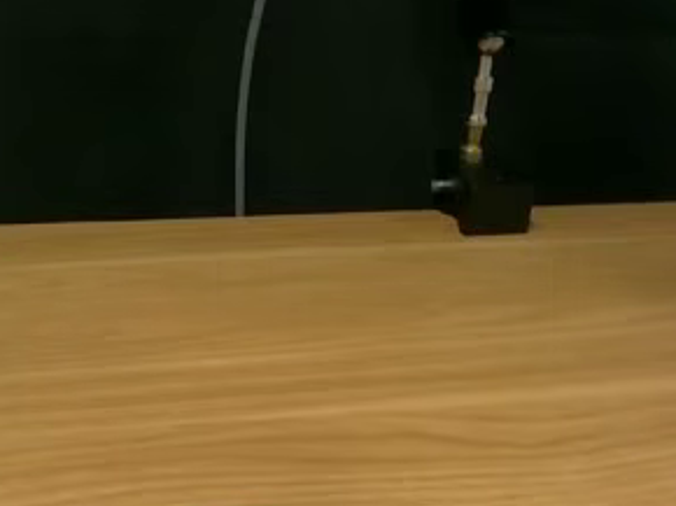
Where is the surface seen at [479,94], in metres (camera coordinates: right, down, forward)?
(0.089, -0.101, 0.634)

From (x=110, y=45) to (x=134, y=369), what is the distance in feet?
0.983

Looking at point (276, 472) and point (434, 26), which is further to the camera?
point (434, 26)

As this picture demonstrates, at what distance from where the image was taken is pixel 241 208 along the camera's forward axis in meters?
0.709

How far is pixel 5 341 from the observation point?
1.449 ft

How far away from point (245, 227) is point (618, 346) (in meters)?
0.241

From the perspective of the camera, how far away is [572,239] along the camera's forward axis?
624 mm

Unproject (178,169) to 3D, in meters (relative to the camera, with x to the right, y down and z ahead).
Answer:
(-0.120, -0.063, 0.687)

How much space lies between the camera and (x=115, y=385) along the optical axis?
41.3 centimetres

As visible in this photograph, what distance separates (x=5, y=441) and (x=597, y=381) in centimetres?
27.8

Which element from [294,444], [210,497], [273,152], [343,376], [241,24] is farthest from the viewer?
[273,152]

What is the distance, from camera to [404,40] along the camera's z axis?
0.699 m

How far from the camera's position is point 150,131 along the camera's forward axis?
0.671m

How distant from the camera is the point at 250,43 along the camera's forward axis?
64.2 centimetres

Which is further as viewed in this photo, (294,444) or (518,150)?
(518,150)

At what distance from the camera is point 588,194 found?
79.4 cm

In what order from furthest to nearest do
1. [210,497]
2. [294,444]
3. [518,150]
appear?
[518,150], [294,444], [210,497]

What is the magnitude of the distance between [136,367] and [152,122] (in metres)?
0.284

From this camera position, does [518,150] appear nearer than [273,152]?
No

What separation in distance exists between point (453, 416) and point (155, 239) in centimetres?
24.7

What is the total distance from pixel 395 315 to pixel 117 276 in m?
0.160

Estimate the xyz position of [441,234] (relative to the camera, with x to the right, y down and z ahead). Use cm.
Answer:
(6.5, -1.1, 61.7)

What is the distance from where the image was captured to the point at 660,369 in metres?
0.472
